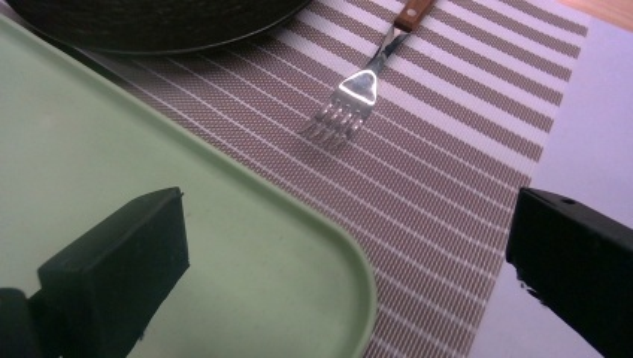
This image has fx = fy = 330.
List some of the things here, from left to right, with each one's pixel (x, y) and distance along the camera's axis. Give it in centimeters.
green plastic tray: [267, 275]; 14.1 cm
fork with wooden handle: [353, 100]; 18.3 cm
striped placemat: [465, 114]; 18.6 cm

